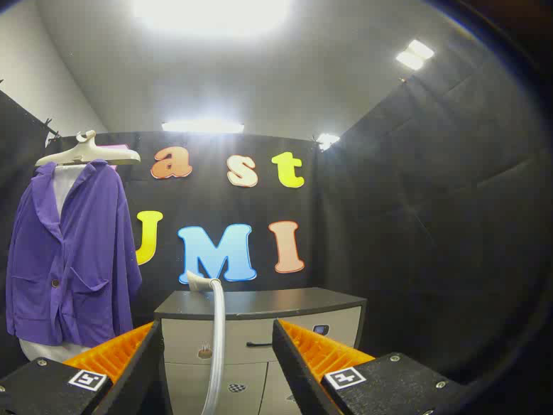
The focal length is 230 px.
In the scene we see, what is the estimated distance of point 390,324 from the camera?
2.459ft

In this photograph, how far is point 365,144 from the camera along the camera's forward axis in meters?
1.068

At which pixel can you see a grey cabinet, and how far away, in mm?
(256,365), 430 mm

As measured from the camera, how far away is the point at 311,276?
1.100 m

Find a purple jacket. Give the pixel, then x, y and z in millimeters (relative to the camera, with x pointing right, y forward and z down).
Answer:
[72,259], at (-458, 366, 130)

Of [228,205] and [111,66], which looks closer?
[228,205]

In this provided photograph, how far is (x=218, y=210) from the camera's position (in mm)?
1132

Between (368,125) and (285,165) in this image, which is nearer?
(368,125)

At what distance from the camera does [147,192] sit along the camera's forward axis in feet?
3.552

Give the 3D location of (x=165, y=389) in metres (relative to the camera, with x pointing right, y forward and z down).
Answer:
(-0.227, 0.341, 0.505)

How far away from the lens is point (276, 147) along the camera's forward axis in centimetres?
141.0

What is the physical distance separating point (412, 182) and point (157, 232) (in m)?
1.164

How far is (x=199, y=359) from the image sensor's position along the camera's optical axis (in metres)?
0.390

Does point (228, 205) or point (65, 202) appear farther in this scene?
point (228, 205)

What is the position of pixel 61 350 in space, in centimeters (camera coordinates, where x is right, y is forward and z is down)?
(-47.0, 25.4, 38.5)

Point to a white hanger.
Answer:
(87,152)

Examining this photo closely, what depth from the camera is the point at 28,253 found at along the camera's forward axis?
1.071 ft

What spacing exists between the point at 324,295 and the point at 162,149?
4.034 feet

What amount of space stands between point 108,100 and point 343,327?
141.91 inches

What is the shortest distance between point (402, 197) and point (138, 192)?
1260 millimetres
